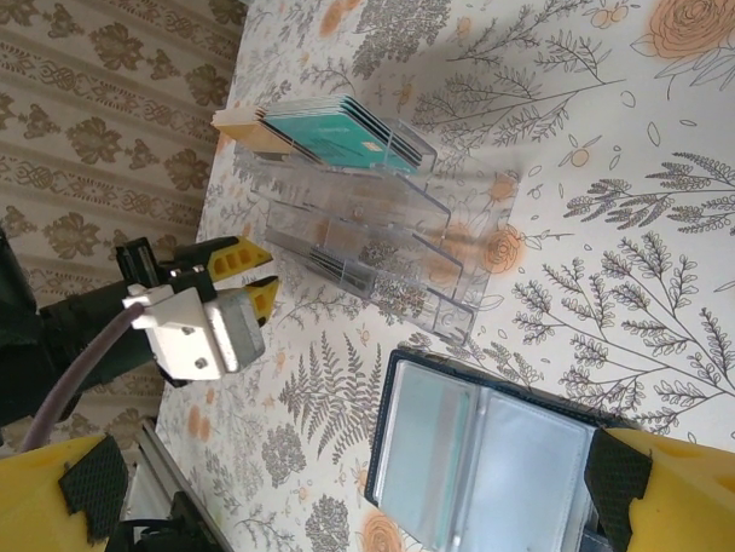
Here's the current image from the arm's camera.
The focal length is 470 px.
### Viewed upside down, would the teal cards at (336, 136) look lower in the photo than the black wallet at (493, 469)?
yes

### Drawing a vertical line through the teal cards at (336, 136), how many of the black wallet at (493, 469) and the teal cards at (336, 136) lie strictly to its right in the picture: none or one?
one

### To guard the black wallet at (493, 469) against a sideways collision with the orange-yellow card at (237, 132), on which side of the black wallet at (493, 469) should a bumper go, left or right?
left

